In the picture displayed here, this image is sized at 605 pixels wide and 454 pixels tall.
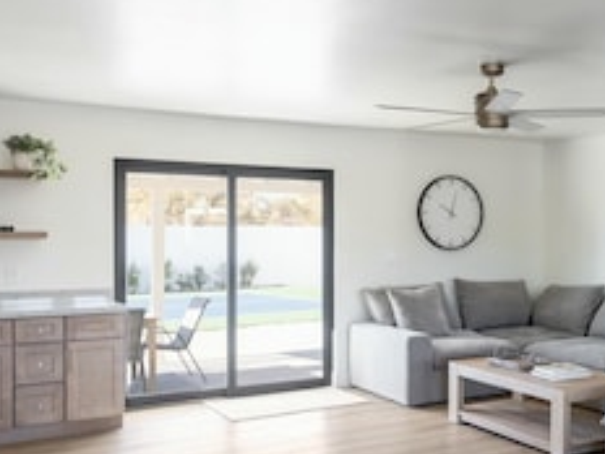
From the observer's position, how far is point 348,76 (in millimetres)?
5204

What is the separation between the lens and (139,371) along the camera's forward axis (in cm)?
681

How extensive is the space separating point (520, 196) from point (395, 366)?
9.17ft

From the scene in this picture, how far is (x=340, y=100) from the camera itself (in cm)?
608

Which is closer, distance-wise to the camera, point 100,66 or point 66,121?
point 100,66

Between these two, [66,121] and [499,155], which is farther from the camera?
[499,155]

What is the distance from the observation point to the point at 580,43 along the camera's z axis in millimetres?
4046

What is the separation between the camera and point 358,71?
5031 millimetres

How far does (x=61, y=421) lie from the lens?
5.89 m

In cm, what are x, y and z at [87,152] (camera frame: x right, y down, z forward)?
(-159, -55, 676)

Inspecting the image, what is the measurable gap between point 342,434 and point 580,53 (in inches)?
120

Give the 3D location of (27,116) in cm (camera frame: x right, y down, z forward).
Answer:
(-196, -80, 662)

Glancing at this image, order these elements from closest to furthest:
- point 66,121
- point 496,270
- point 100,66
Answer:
point 100,66
point 66,121
point 496,270

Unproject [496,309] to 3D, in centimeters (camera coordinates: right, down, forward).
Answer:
(194, 81, 762)

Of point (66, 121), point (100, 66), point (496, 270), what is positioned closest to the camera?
point (100, 66)

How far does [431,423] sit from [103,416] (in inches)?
92.2

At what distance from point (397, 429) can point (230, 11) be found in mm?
3198

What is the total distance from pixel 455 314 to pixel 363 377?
1.12 metres

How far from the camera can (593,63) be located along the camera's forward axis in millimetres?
4507

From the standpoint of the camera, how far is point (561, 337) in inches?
275

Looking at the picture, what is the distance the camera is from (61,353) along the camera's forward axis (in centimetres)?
590

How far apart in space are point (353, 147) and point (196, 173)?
1.46 m

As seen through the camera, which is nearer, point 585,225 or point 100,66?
point 100,66
